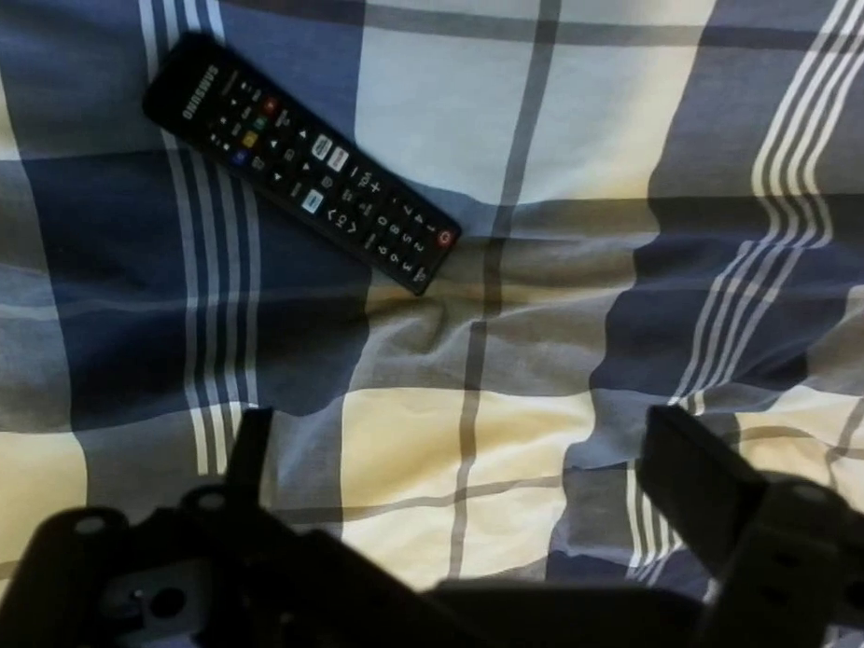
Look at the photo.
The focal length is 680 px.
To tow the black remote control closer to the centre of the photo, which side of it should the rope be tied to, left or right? right
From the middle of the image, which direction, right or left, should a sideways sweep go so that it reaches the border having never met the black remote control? right
